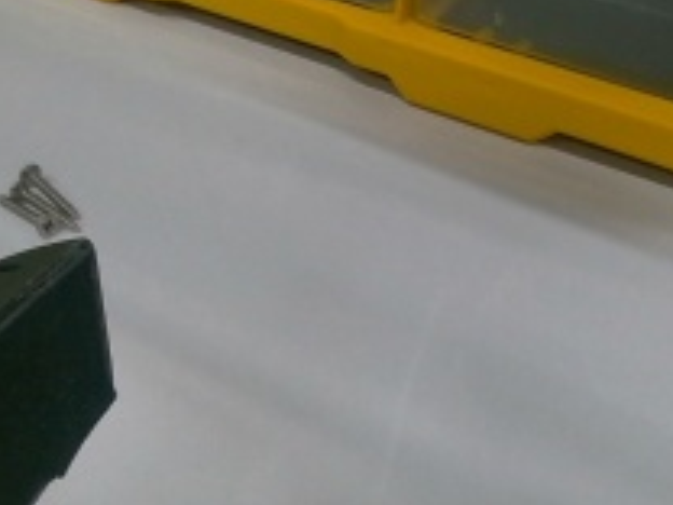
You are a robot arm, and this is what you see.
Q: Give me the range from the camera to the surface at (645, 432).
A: 16.3 cm
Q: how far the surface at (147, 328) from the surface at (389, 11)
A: 14.3 cm
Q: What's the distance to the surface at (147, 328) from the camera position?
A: 18.3 cm
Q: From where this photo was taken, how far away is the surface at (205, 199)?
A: 21.9 cm
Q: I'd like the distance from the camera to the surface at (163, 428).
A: 16.2 cm
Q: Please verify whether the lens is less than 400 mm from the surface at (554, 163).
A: Yes
